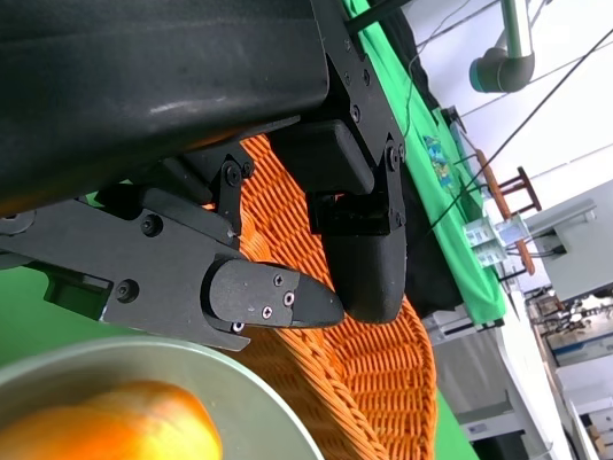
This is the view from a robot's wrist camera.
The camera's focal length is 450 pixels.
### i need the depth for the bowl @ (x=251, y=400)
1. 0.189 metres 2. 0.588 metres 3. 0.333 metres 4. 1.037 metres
1

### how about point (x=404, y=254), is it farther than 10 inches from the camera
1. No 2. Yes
1

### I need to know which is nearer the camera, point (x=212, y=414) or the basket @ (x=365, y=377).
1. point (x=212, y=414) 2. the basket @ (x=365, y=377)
1

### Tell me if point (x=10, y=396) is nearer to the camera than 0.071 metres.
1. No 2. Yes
1

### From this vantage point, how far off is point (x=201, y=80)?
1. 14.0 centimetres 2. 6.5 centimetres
2

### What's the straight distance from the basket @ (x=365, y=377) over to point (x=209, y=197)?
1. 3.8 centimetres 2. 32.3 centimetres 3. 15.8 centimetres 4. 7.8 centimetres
2

